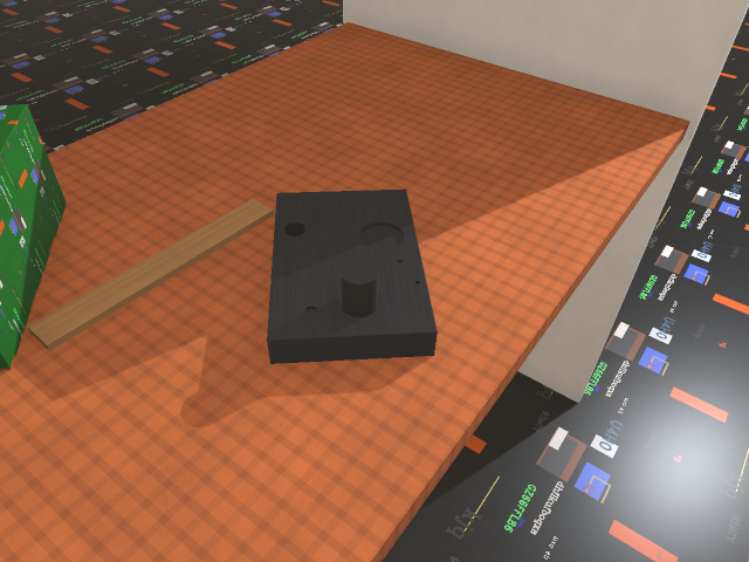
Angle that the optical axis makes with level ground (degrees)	42
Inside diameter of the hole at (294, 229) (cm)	2.2
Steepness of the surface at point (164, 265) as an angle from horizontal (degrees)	0
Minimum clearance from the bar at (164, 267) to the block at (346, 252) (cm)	0.6
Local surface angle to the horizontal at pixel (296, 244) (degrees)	0
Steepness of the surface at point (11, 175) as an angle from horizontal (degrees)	90
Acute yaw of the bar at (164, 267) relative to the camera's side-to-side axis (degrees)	50
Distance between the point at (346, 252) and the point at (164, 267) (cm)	18.0
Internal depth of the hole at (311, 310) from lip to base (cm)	0.4
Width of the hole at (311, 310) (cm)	1.1
